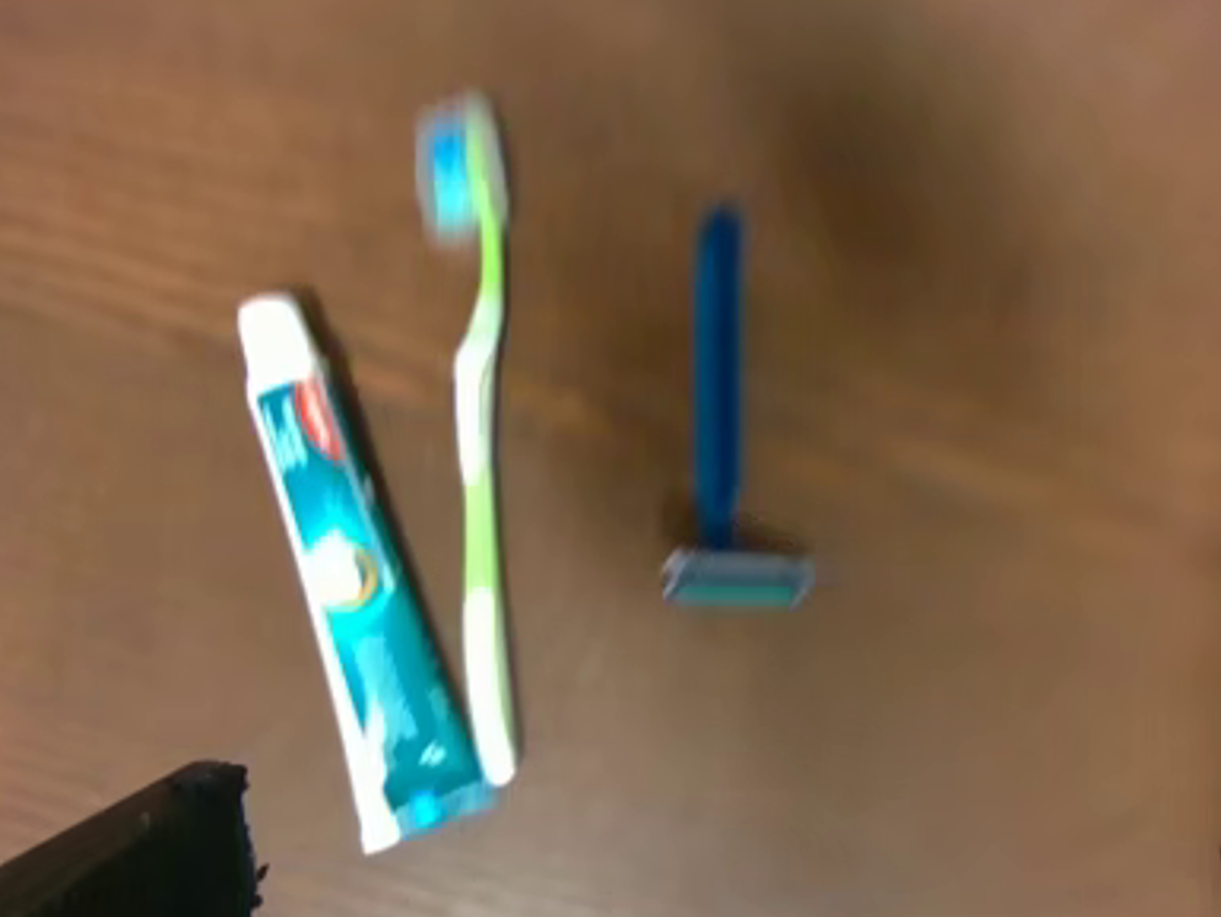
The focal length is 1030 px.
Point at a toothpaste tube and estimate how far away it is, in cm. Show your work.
Position in the image: (413, 766)
Opposite edges: (293, 300), (428, 826)
Apparent span = √((428 - 293)² + (826 - 300)²) = 543 px
Actual span ≈ 14.5 cm
Distance from the camera = focal length · actual span / apparent span = 1030 · 14.5 / 543 = 27.5 cm
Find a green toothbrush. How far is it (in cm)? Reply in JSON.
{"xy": [464, 191], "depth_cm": 29.6}
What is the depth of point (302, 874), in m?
0.266
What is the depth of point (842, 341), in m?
0.304
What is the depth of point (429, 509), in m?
0.287
